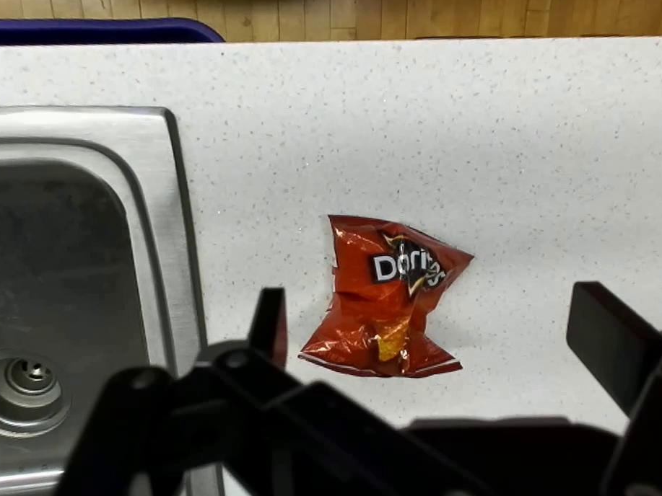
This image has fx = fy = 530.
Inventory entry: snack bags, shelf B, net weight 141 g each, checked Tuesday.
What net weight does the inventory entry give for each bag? 141 g
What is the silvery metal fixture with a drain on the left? A sink
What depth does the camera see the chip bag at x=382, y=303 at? about 415 mm
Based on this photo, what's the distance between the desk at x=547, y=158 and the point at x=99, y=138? about 353 mm
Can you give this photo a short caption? Red Doritos bag on a speckled counter
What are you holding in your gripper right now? Nothing
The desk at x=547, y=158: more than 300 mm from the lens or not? yes
